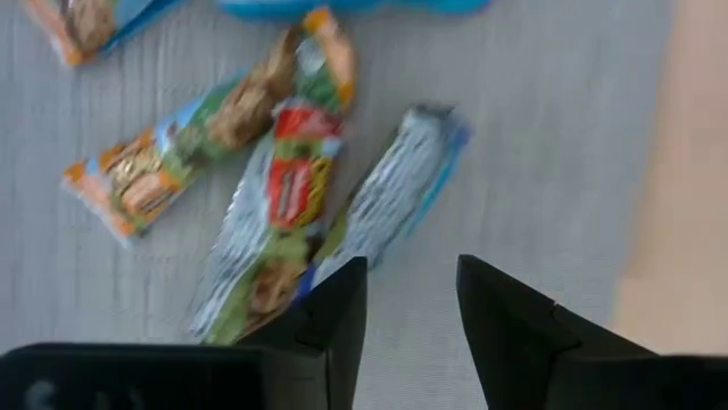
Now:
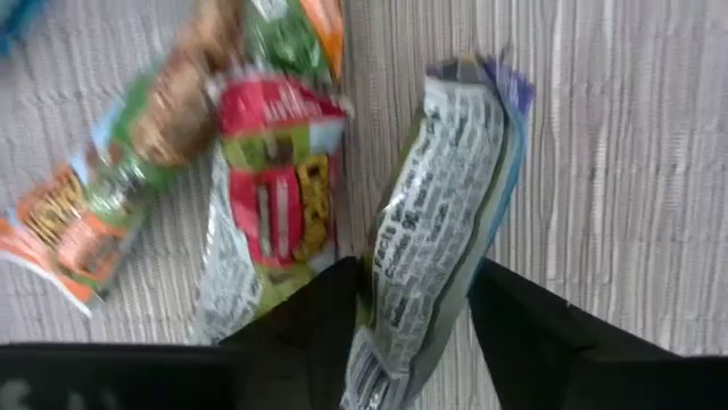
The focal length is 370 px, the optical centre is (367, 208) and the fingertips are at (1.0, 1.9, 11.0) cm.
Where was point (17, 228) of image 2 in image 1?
[95, 173]
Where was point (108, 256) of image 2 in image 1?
[158, 204]
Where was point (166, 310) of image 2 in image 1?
[188, 251]
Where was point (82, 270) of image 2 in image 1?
[136, 212]
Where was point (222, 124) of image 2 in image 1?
[272, 130]
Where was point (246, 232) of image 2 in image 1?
[269, 201]
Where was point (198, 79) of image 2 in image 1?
[260, 99]
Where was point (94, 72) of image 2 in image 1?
[171, 77]
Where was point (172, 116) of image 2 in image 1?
[237, 118]
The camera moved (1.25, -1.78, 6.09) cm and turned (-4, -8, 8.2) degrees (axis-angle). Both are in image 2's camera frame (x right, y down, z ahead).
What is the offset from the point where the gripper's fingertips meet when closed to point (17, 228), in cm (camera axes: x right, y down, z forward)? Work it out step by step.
In image 1: (95, 173)
Lens distortion: small
Corrected for the turn = (95, 173) rotated by (4, 8, -8.2) degrees = (163, 184)
Shift in x = 163 - 17 = 146 px
Pixels from centre = 163 - 367 = -204 px
Depth = (focal length * move right - pixels from centre * move ahead) / shift = (370 * 1.25 - (-204) * 6.09) / 146 = (462.5 - (-1242.36)) / 146 = 1704.86 / 146 = 11.7 cm
Right of the camera = (x - centre x) * depth / focal length = (17 - 367) * 11.7 / 370 = -11.1 cm
Down from the camera = (y - centre y) * depth / focal length = (228 - 208) * 11.7 / 370 = 0.6 cm
Offset = (right, down, depth) - fingertips = (-11.1, 0.6, 11.7) - (1.0, 1.9, 11.0) = (-12.1, -1.3, 0.7) cm
Between the fingers? no
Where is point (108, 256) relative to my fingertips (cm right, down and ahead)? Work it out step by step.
In image 1: (158, 204)
Lens distortion: small
Corrected for the turn = (158, 204) rotated by (4, 8, -8.2) degrees = (221, 204)
Shift in x = 221 - 108 = 113 px
Pixels from centre = 221 - 367 = -146 px
Depth = (focal length * move right - pixels from centre * move ahead) / shift = (370 * 1.25 - (-146) * 6.09) / 113 = (462.5 - (-889.14)) / 113 = 1351.64 / 113 = 12.0 cm
Right of the camera = (x - centre x) * depth / focal length = (108 - 367) * 12.0 / 370 = -8.4 cm
Down from the camera = (y - centre y) * depth / focal length = (256 - 208) * 12.0 / 370 = 1.6 cm
Offset = (right, down, depth) - fingertips = (-8.4, 1.6, 12.0) - (1.0, 1.9, 11.0) = (-9.4, -0.3, 1.0) cm
Between the fingers? no
